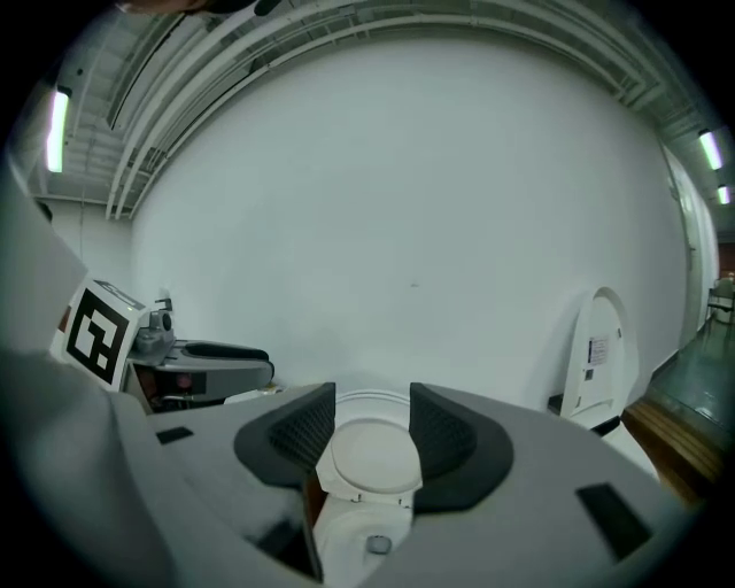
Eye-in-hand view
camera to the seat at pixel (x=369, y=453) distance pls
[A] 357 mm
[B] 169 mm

[A]

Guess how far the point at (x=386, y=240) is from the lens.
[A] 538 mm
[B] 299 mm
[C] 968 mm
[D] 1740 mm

[A]

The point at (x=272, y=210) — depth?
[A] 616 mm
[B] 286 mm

[A]

